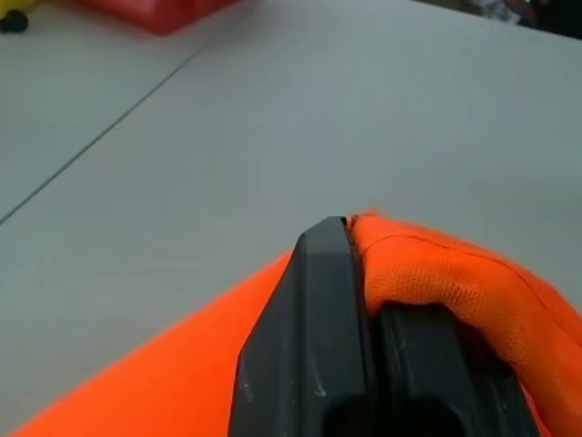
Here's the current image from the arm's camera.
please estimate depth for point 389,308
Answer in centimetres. Close to 7 cm.
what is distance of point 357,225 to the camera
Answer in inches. 4 in, roughly.
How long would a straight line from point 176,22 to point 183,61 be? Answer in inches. My estimate is 2 in.
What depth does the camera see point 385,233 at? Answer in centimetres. Estimated at 8 cm.
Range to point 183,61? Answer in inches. I'd say 16 in.
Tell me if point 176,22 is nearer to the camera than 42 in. yes
